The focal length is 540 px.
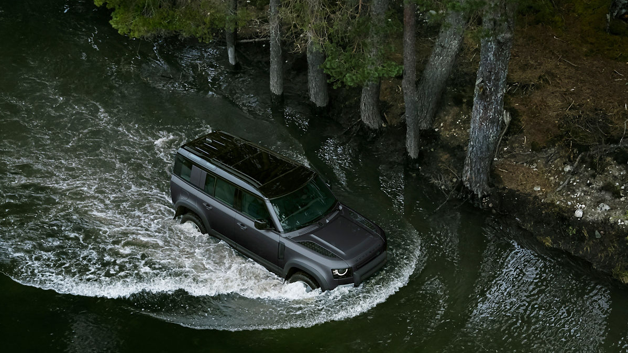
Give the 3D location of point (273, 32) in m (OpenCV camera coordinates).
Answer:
(-1.06, -3.75, 14.16)

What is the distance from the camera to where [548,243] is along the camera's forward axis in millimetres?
10702

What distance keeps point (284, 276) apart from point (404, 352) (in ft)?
7.68

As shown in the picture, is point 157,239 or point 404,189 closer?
point 157,239

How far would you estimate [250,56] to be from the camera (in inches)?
689

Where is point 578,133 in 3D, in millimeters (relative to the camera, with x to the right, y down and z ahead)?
(5684, -917, 11653)

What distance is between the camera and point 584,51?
13582 mm

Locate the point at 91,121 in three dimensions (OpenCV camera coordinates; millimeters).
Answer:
(-5714, -1406, 14036)

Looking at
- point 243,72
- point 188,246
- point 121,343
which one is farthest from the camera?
point 243,72

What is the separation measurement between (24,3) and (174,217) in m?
14.0

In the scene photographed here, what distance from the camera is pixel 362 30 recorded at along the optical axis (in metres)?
11.6

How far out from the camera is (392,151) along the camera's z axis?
13596 mm

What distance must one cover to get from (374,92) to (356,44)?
1748 mm

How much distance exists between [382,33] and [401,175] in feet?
10.9

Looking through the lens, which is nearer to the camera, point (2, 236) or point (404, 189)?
point (2, 236)

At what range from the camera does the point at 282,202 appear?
30.6 feet

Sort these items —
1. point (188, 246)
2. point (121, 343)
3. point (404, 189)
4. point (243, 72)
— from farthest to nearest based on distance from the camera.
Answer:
point (243, 72), point (404, 189), point (188, 246), point (121, 343)

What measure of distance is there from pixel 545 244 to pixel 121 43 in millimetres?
14402

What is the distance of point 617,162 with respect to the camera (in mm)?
11052

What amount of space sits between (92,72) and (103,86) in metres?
0.99

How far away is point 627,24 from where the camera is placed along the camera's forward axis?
13497 mm

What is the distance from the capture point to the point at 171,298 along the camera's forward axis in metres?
9.23
